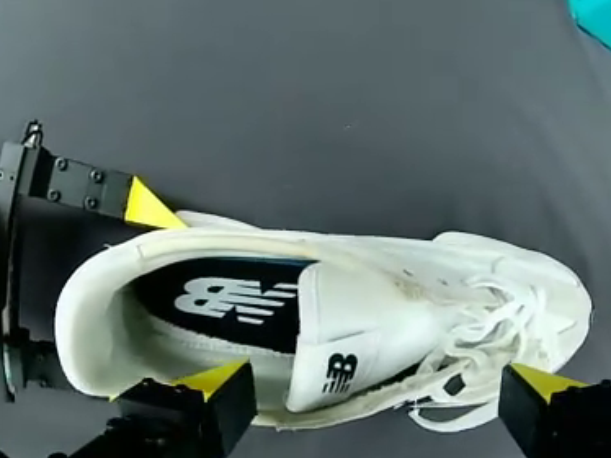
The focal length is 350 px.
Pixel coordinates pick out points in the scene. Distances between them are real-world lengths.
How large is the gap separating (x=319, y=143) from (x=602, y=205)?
265 millimetres

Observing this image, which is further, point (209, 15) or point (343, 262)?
point (209, 15)

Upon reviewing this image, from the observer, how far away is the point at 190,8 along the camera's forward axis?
0.205 metres

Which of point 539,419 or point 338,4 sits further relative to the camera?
point 338,4

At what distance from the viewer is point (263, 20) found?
0.688 ft

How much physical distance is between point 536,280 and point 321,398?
12.7 centimetres

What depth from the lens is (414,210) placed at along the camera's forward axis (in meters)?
0.212

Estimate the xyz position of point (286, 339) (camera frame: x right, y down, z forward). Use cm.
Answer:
(-1.1, 5.4, 16.4)

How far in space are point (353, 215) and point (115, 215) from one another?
0.136m

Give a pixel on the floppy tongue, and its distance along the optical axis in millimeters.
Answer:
(340,365), 106 millimeters

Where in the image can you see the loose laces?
(484, 316)

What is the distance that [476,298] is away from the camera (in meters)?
0.134

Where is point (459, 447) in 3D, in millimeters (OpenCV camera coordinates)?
(109, 168, 204)

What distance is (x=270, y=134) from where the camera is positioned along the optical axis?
0.206 metres

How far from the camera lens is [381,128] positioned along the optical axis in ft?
0.698

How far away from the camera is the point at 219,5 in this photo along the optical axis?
0.680ft

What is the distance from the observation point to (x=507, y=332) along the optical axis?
13.7 cm

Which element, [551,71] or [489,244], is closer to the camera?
[489,244]

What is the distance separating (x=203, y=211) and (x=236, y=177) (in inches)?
1.11
